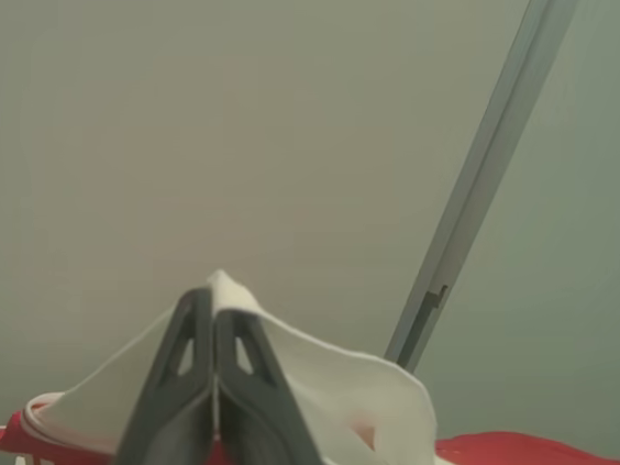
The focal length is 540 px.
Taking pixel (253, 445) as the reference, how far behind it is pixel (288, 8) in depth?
Pixel (288, 8) is farther by 46.9 centimetres.
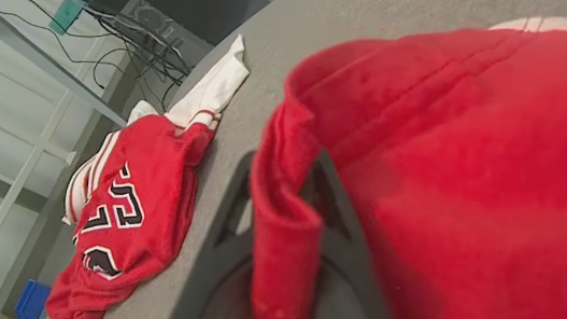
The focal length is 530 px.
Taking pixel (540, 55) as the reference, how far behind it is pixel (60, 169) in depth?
Pixel (60, 169) is farther by 207.0 centimetres.
